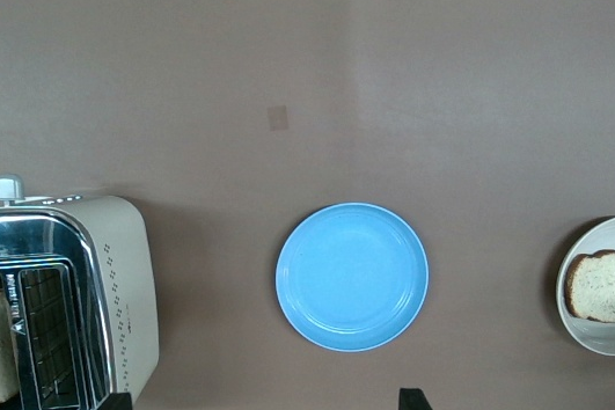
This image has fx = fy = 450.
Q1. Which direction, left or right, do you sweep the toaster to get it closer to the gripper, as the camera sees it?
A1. right

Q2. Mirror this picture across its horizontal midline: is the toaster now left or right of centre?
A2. left

